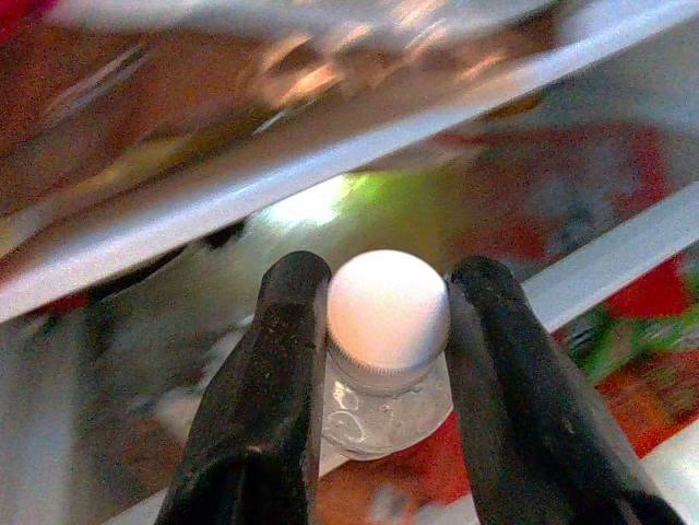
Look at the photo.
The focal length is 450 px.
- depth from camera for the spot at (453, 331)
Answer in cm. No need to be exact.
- 9 centimetres.
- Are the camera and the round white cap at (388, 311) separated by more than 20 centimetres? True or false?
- False.
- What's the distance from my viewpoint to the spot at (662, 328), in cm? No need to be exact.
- 25 centimetres.
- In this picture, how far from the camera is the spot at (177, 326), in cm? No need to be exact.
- 22 centimetres.
